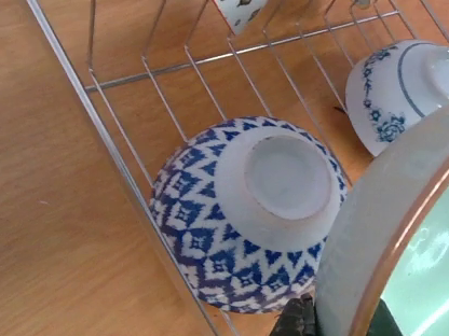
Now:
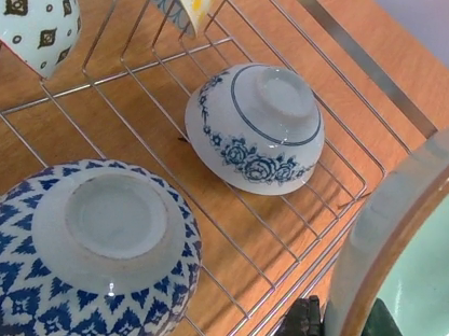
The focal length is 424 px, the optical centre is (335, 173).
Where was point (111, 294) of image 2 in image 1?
[271, 249]
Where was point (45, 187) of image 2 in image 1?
[228, 138]
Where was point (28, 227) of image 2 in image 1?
[212, 173]
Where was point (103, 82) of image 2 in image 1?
[278, 43]
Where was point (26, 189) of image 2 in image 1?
[212, 136]
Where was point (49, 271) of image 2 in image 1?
[223, 217]
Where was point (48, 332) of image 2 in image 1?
[214, 270]
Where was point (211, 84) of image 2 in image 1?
[377, 57]
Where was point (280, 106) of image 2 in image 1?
[446, 89]
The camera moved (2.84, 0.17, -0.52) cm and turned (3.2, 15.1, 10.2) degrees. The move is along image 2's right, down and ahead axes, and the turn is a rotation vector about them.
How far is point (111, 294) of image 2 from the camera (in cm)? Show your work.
Same point in image 1: (271, 249)
Lens distortion: small
Corrected for the turn = (271, 249) rotated by (-3.2, -15.1, -10.2) degrees = (167, 302)
Disparity in x = 167 - 111 = 56 px
Pixels from centre = 167 - 335 = -168 px
Depth = (focal length * move right - pixels from centre * move ahead) / disparity = (424 * 2.84 - (-168) * (-0.52)) / 56 = (1204.16 - 87.36) / 56 = 1116.8 / 56 = 19.9 cm
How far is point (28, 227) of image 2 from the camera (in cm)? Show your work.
Same point in image 1: (212, 173)
Lens distortion: small
Corrected for the turn = (212, 173) rotated by (-3.2, -15.1, -10.2) degrees = (82, 234)
Disparity in x = 82 - 28 = 54 px
Pixels from centre = 82 - 335 = -253 px
Depth = (focal length * move right - pixels from centre * move ahead) / disparity = (424 * 2.84 - (-253) * (-0.52)) / 54 = (1204.16 - 131.56) / 54 = 1072.6 / 54 = 19.9 cm
